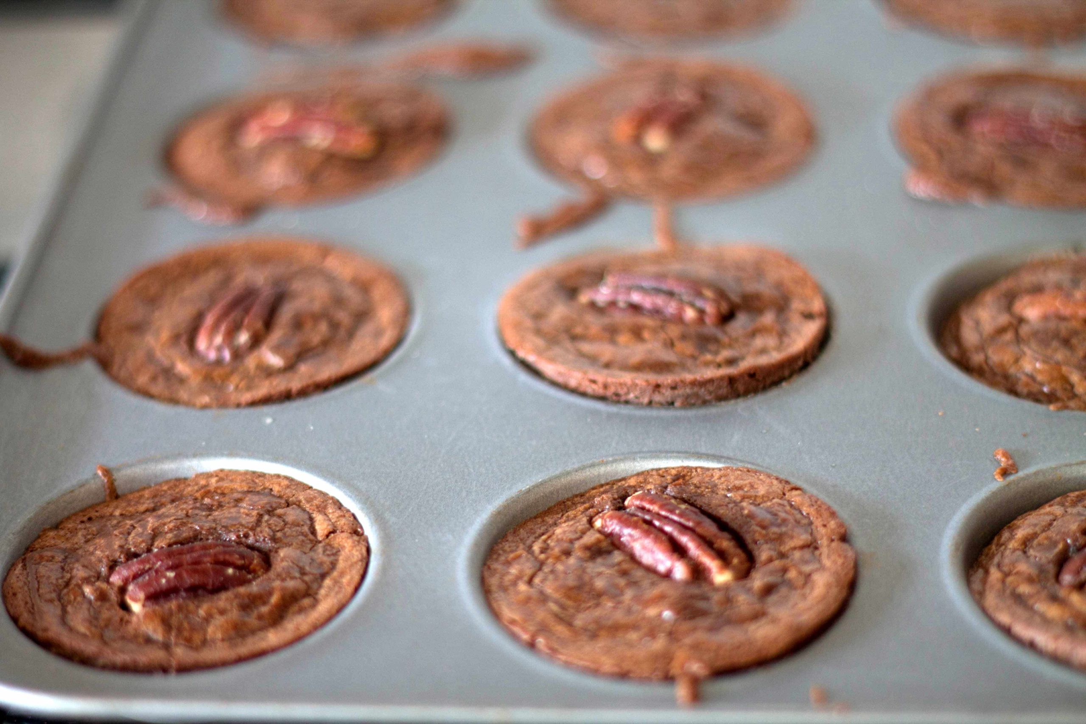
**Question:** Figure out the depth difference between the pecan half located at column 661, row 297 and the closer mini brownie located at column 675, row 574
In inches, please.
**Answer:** 1.9 inches

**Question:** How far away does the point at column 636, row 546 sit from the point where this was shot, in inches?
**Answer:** 10.0 inches

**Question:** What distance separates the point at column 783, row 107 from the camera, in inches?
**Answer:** 14.4 inches

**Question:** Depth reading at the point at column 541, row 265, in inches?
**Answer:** 12.5 inches

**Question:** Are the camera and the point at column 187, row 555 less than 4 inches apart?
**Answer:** Nope

